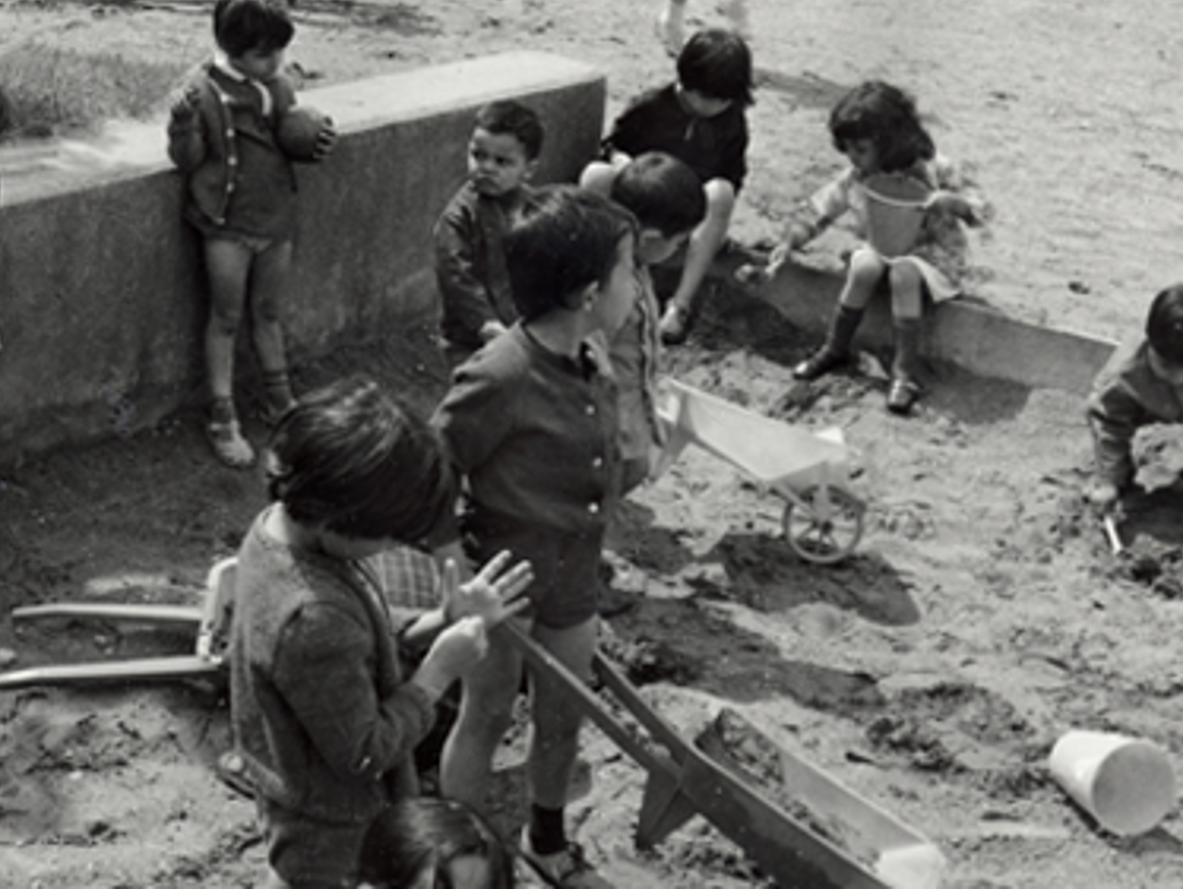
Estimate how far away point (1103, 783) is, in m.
5.145
